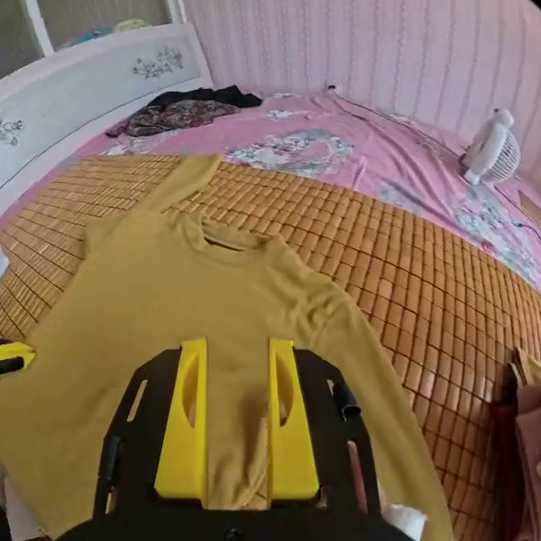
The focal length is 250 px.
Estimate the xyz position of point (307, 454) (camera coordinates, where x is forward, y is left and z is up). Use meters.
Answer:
(0.057, -0.012, -0.050)

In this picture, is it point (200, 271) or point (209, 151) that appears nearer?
point (200, 271)

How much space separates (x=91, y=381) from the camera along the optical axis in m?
0.27

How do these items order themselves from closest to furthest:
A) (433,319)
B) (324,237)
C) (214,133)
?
(433,319) → (324,237) → (214,133)

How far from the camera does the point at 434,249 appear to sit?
469mm

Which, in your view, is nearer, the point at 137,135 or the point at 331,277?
the point at 331,277

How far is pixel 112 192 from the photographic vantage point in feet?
2.02

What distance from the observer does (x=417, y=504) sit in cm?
17.9

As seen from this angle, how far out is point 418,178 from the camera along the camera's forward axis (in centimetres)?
66.6

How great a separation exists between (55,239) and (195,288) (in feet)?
1.49

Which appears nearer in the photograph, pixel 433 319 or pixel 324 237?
pixel 433 319

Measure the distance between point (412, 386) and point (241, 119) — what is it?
42.11 inches

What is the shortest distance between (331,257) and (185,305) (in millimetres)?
254

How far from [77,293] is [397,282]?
1.857 ft

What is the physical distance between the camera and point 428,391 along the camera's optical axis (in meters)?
0.28

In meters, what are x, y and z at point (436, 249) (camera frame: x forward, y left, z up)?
(0.466, -0.338, 0.063)

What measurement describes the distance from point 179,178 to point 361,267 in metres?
0.49

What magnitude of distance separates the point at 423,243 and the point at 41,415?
749 millimetres

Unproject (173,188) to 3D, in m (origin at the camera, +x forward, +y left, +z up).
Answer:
(0.589, 0.230, 0.212)

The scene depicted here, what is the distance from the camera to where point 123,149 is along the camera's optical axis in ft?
2.84

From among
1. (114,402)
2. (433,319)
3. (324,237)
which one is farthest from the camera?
(324,237)

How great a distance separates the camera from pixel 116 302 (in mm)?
365

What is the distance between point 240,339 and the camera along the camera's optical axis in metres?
0.33
